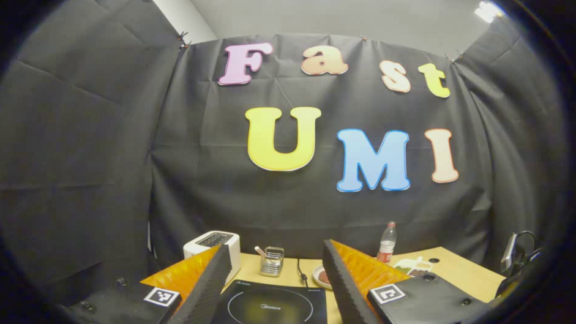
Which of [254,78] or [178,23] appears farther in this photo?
[178,23]

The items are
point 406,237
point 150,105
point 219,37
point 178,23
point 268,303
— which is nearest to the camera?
point 268,303

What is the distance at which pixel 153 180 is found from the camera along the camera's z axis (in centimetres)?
83.8

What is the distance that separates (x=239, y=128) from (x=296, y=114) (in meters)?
0.28

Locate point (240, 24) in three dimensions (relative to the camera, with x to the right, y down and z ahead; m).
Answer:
(-0.571, -2.027, 1.888)

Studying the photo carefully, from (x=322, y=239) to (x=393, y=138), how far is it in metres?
0.63

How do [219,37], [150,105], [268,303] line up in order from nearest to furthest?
[268,303] → [150,105] → [219,37]

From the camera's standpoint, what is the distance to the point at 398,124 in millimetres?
840

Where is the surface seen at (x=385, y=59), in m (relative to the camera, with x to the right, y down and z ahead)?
(0.598, -0.682, 0.908)

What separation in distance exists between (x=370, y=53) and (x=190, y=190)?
52.11 inches

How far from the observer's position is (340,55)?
0.93 metres

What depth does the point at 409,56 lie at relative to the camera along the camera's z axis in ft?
2.93

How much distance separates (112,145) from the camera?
0.61 m

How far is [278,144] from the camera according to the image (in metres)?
0.88

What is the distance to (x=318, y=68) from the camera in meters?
0.93

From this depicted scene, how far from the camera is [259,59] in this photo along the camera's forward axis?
38.14 inches

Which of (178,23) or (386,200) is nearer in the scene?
(386,200)

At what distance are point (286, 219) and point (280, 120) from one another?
511 millimetres

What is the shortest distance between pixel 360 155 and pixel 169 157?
936mm

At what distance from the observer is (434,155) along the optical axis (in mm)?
770

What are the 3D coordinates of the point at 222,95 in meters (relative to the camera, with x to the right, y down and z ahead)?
(-0.339, -0.400, 0.931)

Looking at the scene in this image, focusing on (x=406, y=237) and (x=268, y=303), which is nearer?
(x=268, y=303)

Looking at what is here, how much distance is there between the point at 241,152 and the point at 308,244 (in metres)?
0.56
